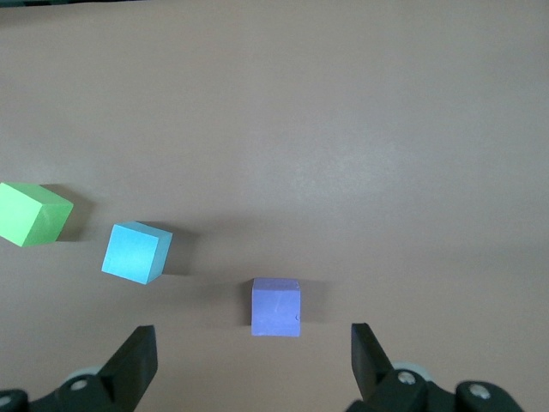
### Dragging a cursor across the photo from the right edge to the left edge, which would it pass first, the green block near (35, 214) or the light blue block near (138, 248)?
the light blue block

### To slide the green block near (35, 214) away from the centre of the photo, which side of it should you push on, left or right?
right

